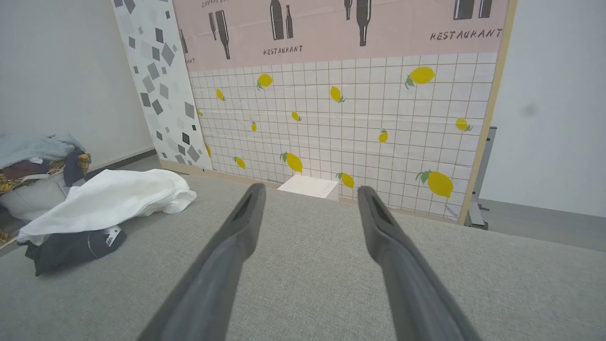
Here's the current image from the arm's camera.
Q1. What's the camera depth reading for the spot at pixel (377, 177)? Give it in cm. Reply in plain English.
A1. The depth is 92 centimetres.

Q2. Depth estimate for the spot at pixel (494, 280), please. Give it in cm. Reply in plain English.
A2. It's about 26 centimetres away.

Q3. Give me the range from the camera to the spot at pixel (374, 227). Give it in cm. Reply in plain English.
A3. 8 centimetres, roughly.

